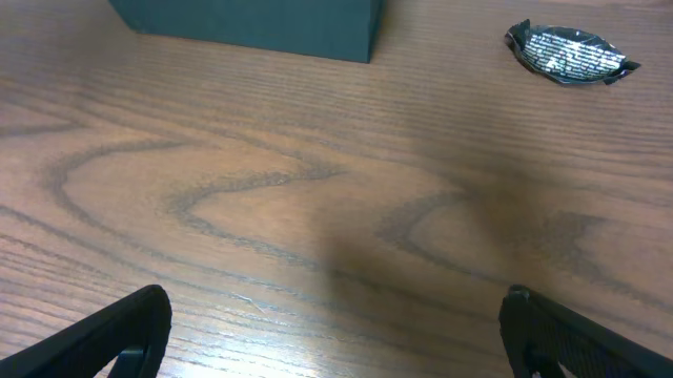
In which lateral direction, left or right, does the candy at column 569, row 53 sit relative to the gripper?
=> right
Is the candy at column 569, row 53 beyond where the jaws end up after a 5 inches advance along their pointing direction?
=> yep
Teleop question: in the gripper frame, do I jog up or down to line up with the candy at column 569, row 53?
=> up
